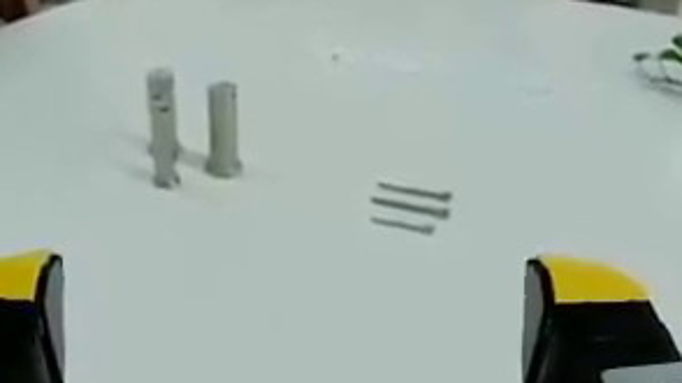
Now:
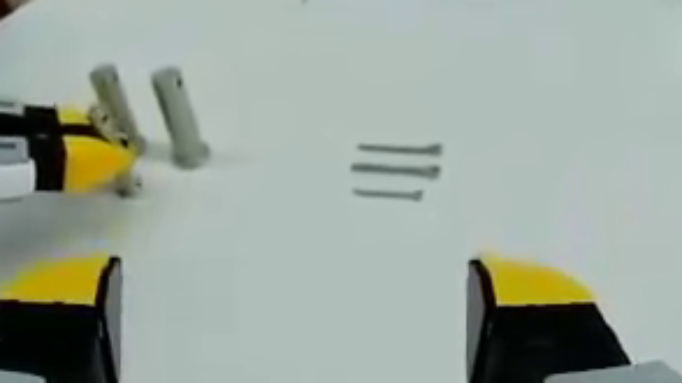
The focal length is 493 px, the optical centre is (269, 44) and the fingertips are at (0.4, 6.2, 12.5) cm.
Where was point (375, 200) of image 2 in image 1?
[390, 230]
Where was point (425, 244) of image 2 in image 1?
[435, 273]
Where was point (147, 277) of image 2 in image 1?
[173, 263]
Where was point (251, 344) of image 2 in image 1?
[271, 332]
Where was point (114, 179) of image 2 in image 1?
[155, 174]
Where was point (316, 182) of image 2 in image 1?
[337, 207]
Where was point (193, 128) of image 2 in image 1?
[233, 141]
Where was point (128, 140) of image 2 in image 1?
[175, 139]
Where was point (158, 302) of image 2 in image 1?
[182, 288]
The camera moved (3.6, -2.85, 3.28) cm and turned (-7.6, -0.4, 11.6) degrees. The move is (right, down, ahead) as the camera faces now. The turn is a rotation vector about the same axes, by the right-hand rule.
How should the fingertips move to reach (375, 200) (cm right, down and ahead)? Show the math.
In image 1: (390, 230)
Lens distortion: large, but it mostly cancels out here
Without the rotation = (390, 230) rotated by (7.6, 0.4, -11.6) degrees = (416, 132)
Parallax in y = 132 - 200 = -68 px
Pixels from centre = 132 - 44 = 88 px
Depth = (focal length × move down - pixels from centre × move ahead) / parallax = (493 × (-2.85) - 88 × 3.28) / (-68) = (-1405.05 - 288.64) / (-68) = -1693.69 / (-68) = 24.9 cm
Right of the camera ≈ 5.7 cm
Down from the camera ≈ 8.4 cm
Offset = (right, down, depth) - fingertips = (5.7, 8.4, 24.9) - (0.4, 6.2, 12.5) = (5.3, 2.2, 12.4) cm
Is that point where the fingertips would close? no
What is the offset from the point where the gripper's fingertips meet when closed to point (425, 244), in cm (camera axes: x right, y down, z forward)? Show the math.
In image 1: (435, 273)
Lens distortion: large, but it mostly cancels out here
Without the rotation = (435, 273) rotated by (7.6, 0.4, -11.6) degrees = (466, 163)
Parallax in y = 163 - 244 = -81 px
Pixels from centre = 163 - 44 = 119 px
Depth = (focal length × move down - pixels from centre × move ahead) / parallax = (493 × (-2.85) - 119 × 3.28) / (-81) = (-1405.05 - 390.32) / (-81) = -1795.37 / (-81) = 22.2 cm
Right of the camera ≈ 7.7 cm
Down from the camera ≈ 10.0 cm
Offset = (right, down, depth) - fingertips = (7.7, 10.0, 22.2) - (0.4, 6.2, 12.5) = (7.3, 3.8, 9.7) cm
Is that point where the fingertips would close? no
